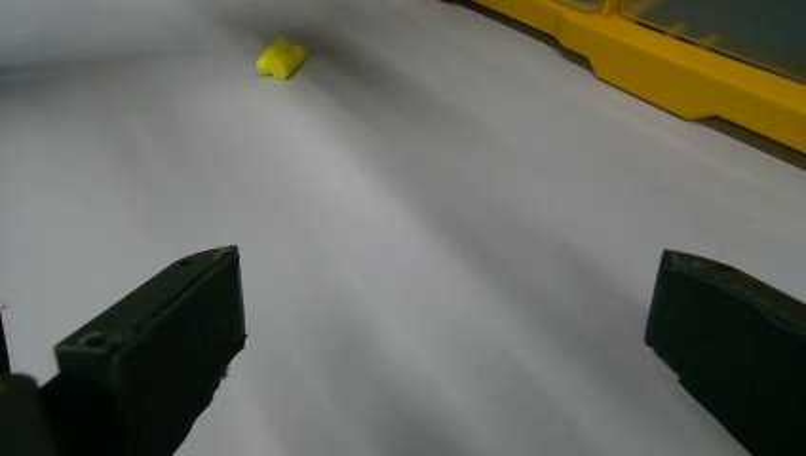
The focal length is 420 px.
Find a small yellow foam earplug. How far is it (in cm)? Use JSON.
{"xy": [280, 59], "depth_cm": 24.2}
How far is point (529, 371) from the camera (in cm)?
13.0
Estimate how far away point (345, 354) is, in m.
0.141
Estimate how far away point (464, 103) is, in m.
0.210
